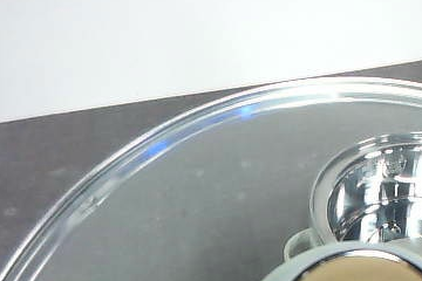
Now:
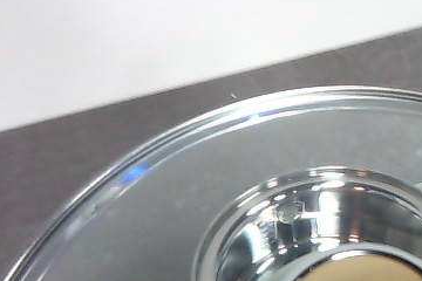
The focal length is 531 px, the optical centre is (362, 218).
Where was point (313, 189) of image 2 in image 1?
[415, 149]
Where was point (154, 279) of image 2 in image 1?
[273, 217]
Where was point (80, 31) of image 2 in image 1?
[242, 18]
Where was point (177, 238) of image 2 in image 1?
[295, 189]
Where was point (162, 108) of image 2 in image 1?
hidden
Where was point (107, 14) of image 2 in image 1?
[264, 7]
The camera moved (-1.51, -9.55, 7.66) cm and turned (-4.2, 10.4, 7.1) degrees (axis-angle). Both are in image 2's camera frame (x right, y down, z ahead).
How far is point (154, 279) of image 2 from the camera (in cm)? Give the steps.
In image 1: (273, 217)
Lens distortion: small
With the camera's turn undone = (273, 217) rotated by (4.2, -10.4, -7.1) degrees = (168, 195)
Disparity in y = 195 - 279 = -84 px
Pixels from centre = 195 - 218 = -23 px
Depth = (focal length * move down - pixels from centre * move ahead) / disparity = (531 * (-9.55) - (-23) * 7.66) / (-84) = (-5071.05 - (-176.18)) / (-84) = -4894.87 / (-84) = 58.3 cm
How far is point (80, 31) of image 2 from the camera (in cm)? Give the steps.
In image 1: (242, 18)
Lens distortion: small
With the camera's turn undone = (242, 18) rotated by (4.2, -10.4, -7.1) degrees = (100, -18)
Disparity in y = -18 - 31 = -49 px
Pixels from centre = -18 - 218 = -236 px
Depth = (focal length * move down - pixels from centre * move ahead) / disparity = (531 * (-9.55) - (-236) * 7.66) / (-49) = (-5071.05 - (-1807.76)) / (-49) = -3263.29 / (-49) = 66.6 cm
